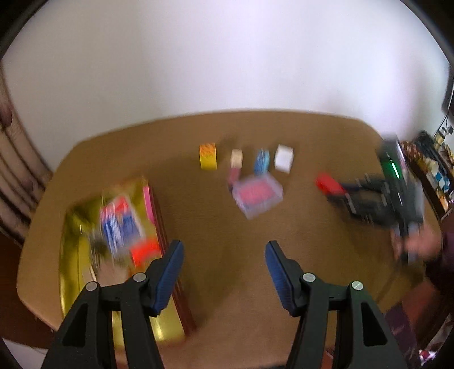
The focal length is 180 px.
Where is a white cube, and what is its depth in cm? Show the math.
Pixel: (284, 157)
Edges: (274, 156), (293, 161)
Span in pixels = √((293 − 274)² + (161 − 156)²) = 20 px
True span ≈ 3.5 cm
Depth = focal length × true span / span in pixels = 180 × 3.5 / 20 = 31.5 cm
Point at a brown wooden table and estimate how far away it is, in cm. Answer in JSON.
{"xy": [227, 216], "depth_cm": 25.1}
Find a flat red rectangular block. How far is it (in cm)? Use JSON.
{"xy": [328, 183], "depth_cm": 26.3}
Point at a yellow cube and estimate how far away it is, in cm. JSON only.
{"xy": [208, 156], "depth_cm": 31.0}
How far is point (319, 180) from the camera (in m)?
0.274
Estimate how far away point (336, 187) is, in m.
0.254
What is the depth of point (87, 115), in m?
0.427
